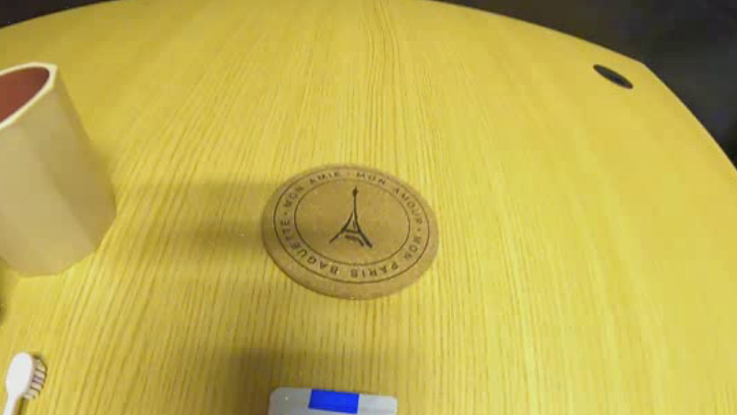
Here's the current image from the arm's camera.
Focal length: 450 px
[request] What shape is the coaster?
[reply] The coaster is round.
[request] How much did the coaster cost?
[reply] Can't tell from the photo.
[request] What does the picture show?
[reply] A wooden table holds a coaster with an Eiffel Tower design, a beige cup-like container, part of a small white brush, and a partly visible white object with a blue patch.
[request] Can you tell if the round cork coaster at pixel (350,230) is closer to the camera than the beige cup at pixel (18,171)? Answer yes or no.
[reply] No.
